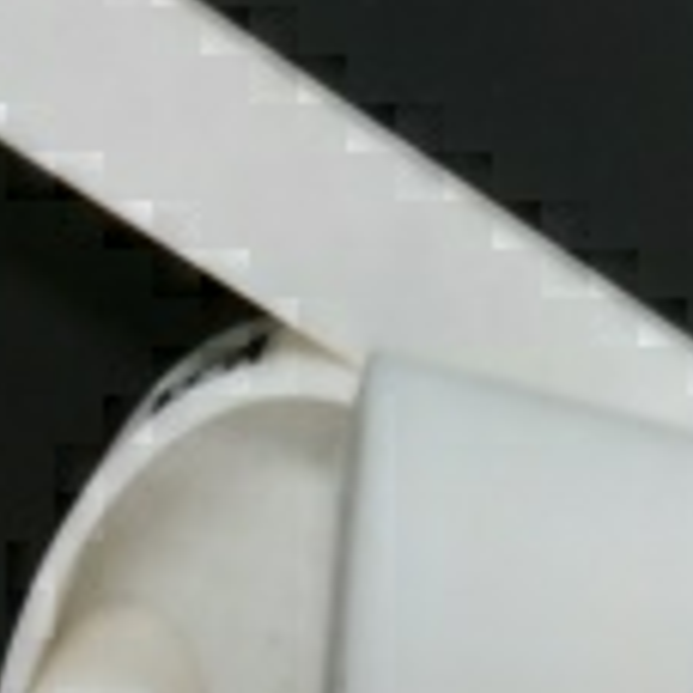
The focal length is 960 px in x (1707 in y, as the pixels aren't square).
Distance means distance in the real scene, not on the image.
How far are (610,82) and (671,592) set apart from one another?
0.10 metres

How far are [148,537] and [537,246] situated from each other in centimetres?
7.7

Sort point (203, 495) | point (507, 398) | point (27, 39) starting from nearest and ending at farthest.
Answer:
point (507, 398), point (27, 39), point (203, 495)

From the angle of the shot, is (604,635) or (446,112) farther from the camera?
(446,112)

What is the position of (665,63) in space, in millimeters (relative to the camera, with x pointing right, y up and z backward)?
(61, 31, -179)

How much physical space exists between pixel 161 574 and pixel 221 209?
0.153 feet

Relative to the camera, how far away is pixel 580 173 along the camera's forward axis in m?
0.18

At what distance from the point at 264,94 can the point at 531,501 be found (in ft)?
0.25

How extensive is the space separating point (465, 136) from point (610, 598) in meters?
0.10

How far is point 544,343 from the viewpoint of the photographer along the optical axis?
15.5cm

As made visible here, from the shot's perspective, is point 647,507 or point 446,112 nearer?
point 647,507

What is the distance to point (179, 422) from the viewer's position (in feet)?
0.52

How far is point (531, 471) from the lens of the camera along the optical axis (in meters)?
0.09

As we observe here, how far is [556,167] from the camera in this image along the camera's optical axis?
18.1 cm

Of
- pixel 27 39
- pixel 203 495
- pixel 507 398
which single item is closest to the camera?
pixel 507 398

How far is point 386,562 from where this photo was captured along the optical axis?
8.9 centimetres

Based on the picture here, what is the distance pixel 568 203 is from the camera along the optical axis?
0.596 feet

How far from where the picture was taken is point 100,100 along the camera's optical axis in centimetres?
15.2

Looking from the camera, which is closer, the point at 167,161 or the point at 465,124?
the point at 167,161

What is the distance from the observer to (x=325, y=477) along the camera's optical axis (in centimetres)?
17.8

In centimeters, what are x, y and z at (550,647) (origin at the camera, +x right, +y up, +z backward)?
(1.9, -1.6, -8.9)

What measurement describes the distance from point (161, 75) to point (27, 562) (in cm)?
6.7

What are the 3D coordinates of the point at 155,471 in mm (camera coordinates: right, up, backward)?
(-34, -13, -178)
